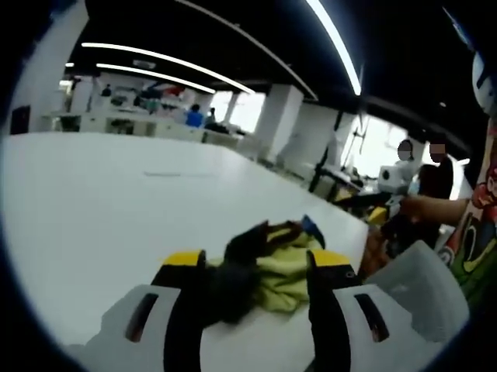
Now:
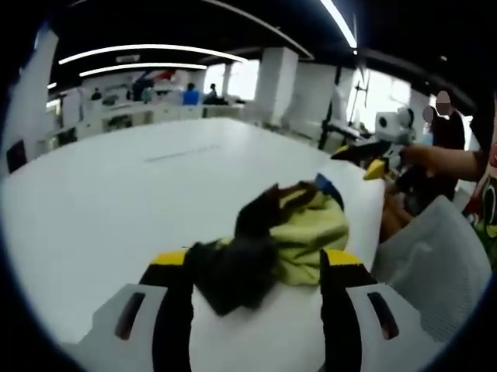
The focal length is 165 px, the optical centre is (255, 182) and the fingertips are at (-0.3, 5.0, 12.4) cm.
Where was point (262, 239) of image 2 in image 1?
[248, 266]
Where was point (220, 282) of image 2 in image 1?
[207, 297]
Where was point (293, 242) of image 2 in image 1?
[274, 273]
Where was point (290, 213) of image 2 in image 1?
[274, 248]
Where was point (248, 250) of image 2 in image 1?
[236, 274]
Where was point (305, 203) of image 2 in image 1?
[290, 240]
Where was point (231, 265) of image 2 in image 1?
[220, 284]
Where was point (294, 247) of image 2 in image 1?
[275, 277]
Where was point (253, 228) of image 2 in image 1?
[241, 256]
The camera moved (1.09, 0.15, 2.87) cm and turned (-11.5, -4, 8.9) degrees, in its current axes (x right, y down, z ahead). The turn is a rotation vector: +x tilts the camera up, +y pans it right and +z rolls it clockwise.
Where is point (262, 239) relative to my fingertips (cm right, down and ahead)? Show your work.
Same point in image 1: (248, 266)
Lens distortion: too large to triangulate
Depth ≈ 16.3 cm
Right of the camera ≈ 0.7 cm
Down from the camera ≈ 5.9 cm
From the fingertips = (right, down, depth) - fingertips = (0.7, 5.9, 16.3) - (-0.3, 5.0, 12.4) = (1.0, 0.9, 3.9) cm
Between the fingers? no
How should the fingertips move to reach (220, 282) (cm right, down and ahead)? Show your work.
Same point in image 1: (207, 297)
Lens distortion: too large to triangulate
Depth ≈ 14.0 cm
Right of the camera ≈ -3.5 cm
Down from the camera ≈ 10.0 cm
From the fingertips = (right, down, depth) - fingertips = (-3.5, 10.0, 14.0) - (-0.3, 5.0, 12.4) = (-3.2, 5.0, 1.6) cm
Between the fingers? no
